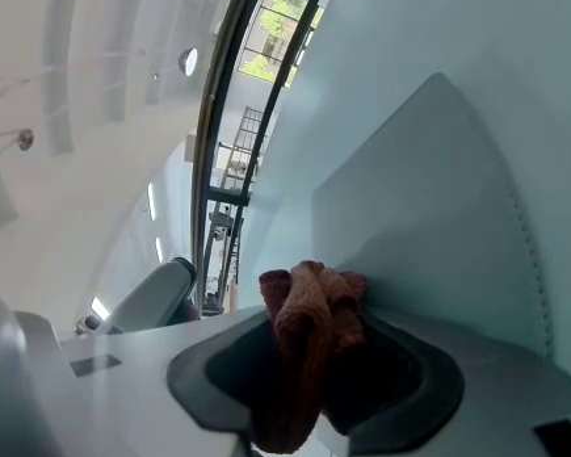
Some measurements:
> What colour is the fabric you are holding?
Reddish brown
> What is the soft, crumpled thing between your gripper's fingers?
A cloth
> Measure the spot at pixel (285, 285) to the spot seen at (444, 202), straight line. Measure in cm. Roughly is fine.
8
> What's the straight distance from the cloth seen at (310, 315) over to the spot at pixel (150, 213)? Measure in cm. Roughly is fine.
610
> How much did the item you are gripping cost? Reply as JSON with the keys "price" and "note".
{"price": null, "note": "The photo doesn't show what it cost."}
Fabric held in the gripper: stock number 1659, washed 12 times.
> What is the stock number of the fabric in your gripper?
1659
